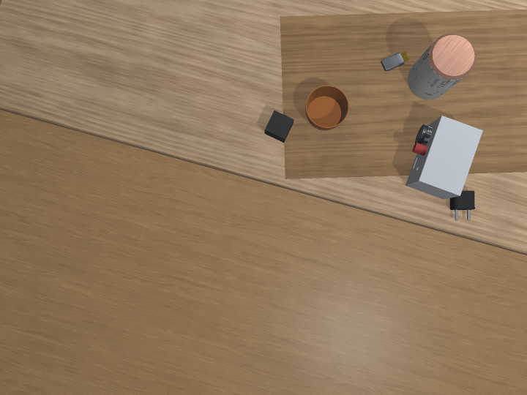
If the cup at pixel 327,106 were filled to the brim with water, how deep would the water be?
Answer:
4.3 centimeters.
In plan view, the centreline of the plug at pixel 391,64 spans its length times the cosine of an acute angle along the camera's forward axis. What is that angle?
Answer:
67 degrees.
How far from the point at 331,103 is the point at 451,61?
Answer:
19.4 centimeters.
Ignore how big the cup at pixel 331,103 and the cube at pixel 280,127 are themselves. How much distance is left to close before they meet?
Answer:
2.0 centimeters.
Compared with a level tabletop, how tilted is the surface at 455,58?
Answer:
0 degrees.
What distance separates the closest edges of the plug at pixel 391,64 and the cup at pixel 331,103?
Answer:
8.9 centimeters.
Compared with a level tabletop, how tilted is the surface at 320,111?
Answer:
0 degrees.
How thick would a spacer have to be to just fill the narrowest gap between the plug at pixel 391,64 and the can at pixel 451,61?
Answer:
1.2 centimeters.
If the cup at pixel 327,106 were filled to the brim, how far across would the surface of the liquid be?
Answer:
6.3 centimeters.
